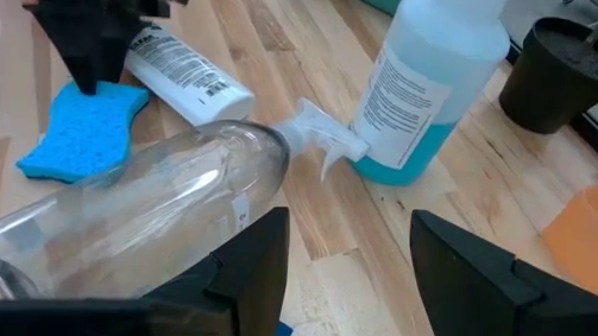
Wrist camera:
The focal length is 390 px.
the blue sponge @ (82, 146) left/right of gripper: left
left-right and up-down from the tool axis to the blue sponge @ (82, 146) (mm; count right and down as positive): [-196, 43]
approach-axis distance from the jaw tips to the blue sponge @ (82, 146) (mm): 195
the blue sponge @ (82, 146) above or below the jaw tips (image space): above
